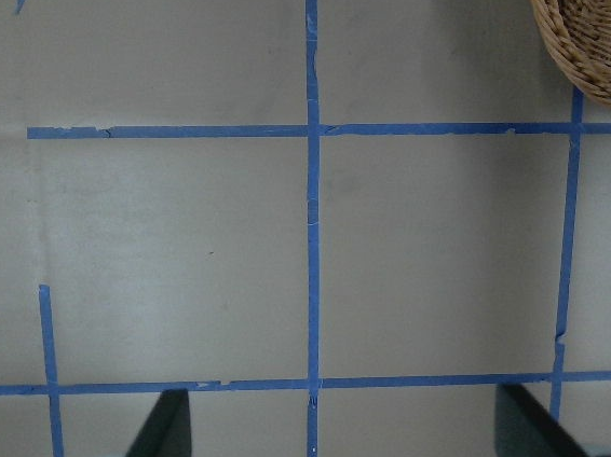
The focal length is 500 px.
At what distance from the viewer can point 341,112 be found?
43.8cm

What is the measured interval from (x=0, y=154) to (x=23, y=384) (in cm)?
21.4

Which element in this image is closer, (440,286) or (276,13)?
(276,13)

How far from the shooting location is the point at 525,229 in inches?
18.22

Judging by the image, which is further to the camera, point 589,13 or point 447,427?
point 447,427

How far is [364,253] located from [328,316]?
2.67 inches

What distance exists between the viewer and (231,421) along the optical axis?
48.5 cm

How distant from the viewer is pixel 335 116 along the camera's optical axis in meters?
0.438

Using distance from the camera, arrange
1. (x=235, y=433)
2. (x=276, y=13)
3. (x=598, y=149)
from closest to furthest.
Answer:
(x=276, y=13), (x=598, y=149), (x=235, y=433)

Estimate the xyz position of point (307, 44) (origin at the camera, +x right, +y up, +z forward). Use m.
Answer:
(0.001, 0.158, 0.426)

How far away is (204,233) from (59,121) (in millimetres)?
157

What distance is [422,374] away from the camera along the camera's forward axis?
484 millimetres

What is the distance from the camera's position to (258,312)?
0.467 metres

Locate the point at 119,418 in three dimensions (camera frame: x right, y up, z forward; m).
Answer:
(-0.177, -0.181, 0.480)

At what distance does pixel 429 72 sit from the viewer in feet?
1.425

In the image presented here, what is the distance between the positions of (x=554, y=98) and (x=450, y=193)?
0.402ft

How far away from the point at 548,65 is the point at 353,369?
0.327 metres

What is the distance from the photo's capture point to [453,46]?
431mm

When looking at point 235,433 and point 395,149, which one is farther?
point 235,433

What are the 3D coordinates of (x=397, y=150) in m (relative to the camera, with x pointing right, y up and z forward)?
(0.082, 0.070, 0.445)

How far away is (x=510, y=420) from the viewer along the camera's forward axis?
0.136 metres

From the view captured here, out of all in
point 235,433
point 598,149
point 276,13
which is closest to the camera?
point 276,13
